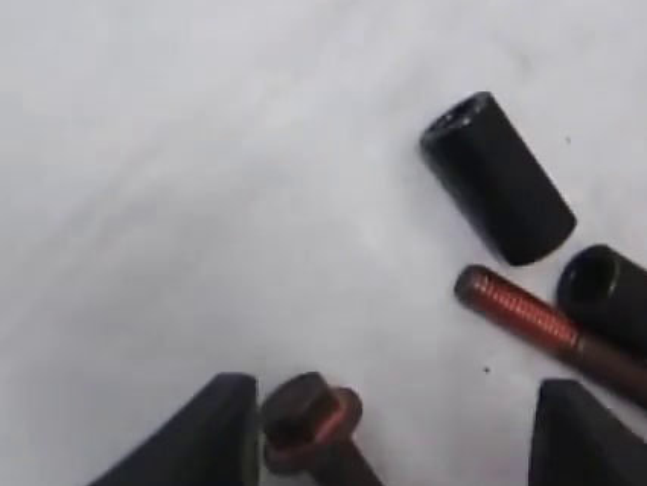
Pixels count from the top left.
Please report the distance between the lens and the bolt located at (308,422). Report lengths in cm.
Looks like 14 centimeters.
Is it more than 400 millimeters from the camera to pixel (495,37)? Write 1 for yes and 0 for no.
0
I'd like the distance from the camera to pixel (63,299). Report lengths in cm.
The camera is 14 centimeters from pixel (63,299).
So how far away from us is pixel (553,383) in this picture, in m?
Looks like 0.11 meters.
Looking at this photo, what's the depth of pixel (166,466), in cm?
Looks like 9 centimeters.
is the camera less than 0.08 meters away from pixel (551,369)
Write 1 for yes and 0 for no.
0
